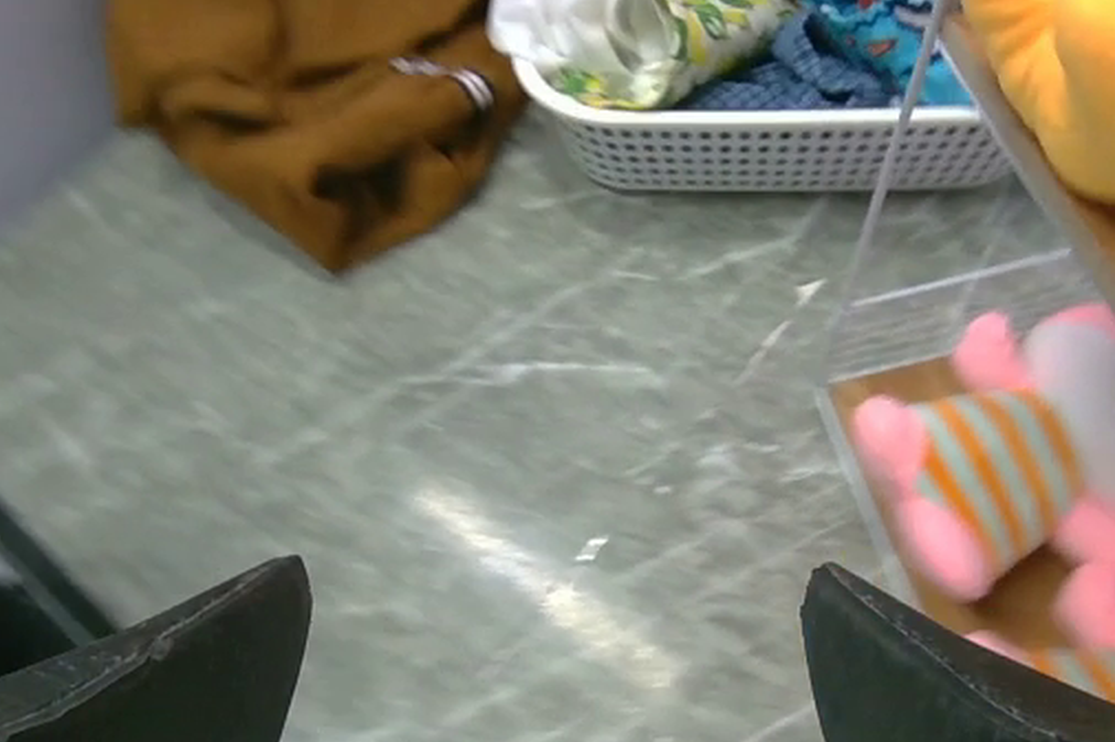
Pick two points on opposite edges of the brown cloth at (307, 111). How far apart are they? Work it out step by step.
Real size ≈ 26.5 cm
Edges: (120, 111), (518, 111)
Size in the image = 518 − 120 = 398 px
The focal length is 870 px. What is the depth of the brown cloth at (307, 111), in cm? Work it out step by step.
Depth = focal length × real size / size in the image = 870 × 26.5 / 398 = 57.9 cm
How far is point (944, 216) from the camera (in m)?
0.549
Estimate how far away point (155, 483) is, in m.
0.527
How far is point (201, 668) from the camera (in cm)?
11.0
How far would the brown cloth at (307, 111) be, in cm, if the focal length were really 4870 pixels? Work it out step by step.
Depth = focal length × real size / size in the image = 4870 × 26.5 / 398 = 324.3 cm
